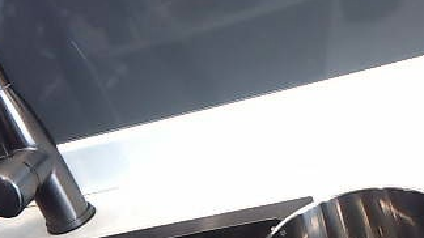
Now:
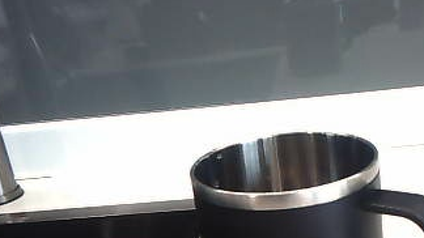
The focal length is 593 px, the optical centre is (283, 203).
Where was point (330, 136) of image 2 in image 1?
[407, 192]
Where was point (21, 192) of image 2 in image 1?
[93, 211]
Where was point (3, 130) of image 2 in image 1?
[62, 149]
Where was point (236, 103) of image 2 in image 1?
[292, 85]
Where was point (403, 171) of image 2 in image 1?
out of view
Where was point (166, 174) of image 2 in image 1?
[231, 172]
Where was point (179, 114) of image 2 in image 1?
[235, 107]
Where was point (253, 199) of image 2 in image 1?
out of view
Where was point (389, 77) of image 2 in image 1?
out of view
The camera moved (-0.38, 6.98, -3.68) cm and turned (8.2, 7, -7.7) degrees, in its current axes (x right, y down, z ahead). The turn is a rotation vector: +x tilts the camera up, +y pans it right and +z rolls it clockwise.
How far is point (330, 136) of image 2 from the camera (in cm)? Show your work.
Match in image 1: (407, 192)
Lens distortion: small
Without the rotation = (407, 192) rotated by (-8.2, -7, 7.7) degrees = (328, 288)
Shift in y = 288 - 136 = 152 px
Pixels from centre = 288 - 203 = 85 px
Depth = (focal length * move down - pixels from centre * move ahead) / shift = (593 * 6.98 - 85 * (-3.68)) / 152 = (4139.14 - (-312.8)) / 152 = 4451.94 / 152 = 29.3 cm
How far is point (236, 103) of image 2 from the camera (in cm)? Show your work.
Match in image 1: (292, 85)
Lens distortion: small
Without the rotation = (292, 85) rotated by (-8.2, -7, 7.7) degrees = (230, 168)
Shift in y = 168 - 103 = 65 px
Pixels from centre = 168 - 203 = -35 px
Depth = (focal length * move down - pixels from centre * move ahead) / shift = (593 * 6.98 - (-35) * (-3.68)) / 65 = (4139.14 - 128.8) / 65 = 4010.34 / 65 = 61.7 cm
